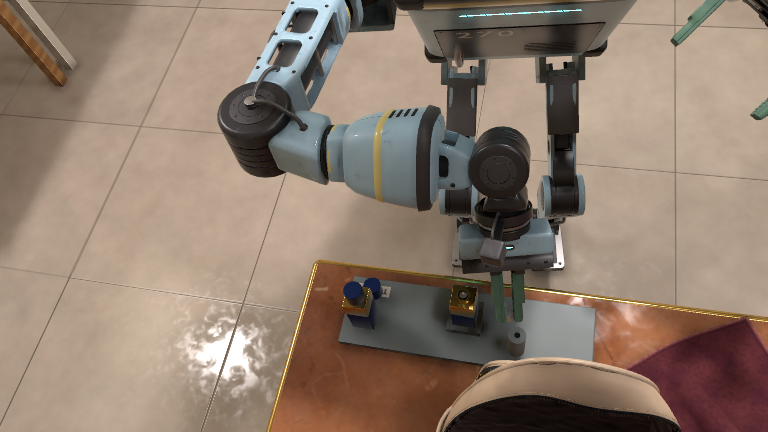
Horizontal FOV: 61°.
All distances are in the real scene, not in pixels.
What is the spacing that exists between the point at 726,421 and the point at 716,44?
167.2cm

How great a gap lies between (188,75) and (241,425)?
1334 mm

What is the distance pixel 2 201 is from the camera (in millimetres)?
2261

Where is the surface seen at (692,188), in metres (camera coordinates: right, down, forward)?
(0.900, -0.080, 1.894)

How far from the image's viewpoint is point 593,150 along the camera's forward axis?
2.008 metres

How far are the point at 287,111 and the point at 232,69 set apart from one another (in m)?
1.736

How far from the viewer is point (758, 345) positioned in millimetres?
894

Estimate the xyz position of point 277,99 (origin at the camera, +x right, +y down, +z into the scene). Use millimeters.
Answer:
(-133, -145, 808)

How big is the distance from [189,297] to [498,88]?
3.952ft

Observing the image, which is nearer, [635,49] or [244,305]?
[244,305]

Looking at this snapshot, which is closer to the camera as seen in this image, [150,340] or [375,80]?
[150,340]

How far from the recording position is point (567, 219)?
6.248ft

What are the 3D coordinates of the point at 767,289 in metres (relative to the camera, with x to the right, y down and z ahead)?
(1.014, 0.194, 1.717)

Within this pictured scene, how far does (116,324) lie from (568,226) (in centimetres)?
137.7

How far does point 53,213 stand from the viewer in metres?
2.201

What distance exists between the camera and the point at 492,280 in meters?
0.821

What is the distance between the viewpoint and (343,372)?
0.970 meters

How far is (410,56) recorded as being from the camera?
7.590ft

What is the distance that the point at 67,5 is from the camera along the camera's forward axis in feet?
9.006

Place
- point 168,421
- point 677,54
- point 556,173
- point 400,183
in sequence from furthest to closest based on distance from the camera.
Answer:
point 677,54
point 168,421
point 556,173
point 400,183

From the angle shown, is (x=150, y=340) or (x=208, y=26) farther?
(x=208, y=26)

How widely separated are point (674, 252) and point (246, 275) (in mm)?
1239

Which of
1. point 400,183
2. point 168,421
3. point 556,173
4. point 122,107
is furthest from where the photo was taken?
point 122,107
